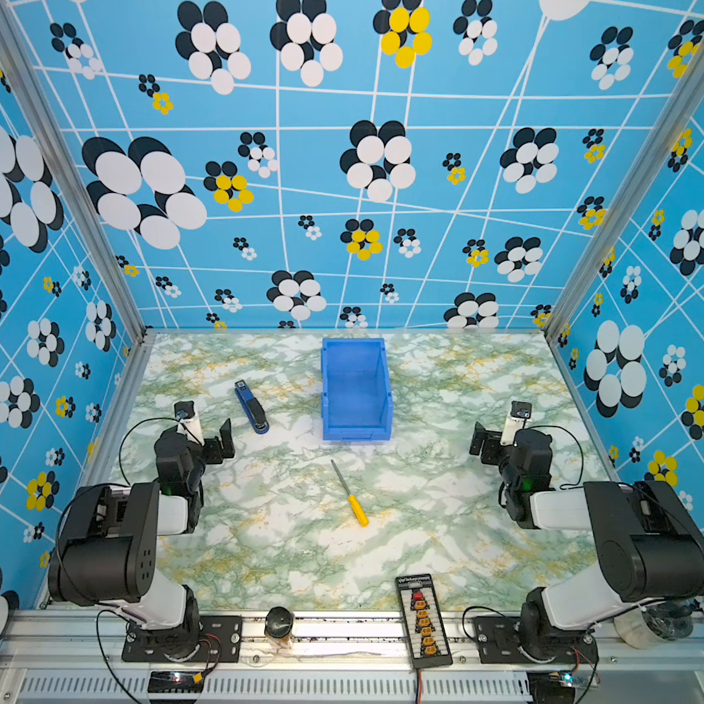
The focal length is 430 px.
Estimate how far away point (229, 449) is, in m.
0.88
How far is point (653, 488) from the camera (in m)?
0.51
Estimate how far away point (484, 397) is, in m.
1.08
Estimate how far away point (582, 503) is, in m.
0.57
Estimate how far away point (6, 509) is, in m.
0.76
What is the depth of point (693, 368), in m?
0.82
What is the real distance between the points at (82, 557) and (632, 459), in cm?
106.0
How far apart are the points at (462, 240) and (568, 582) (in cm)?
74.7
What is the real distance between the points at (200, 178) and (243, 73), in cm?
22.8
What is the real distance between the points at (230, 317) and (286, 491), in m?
0.54
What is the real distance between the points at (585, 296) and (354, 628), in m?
0.96
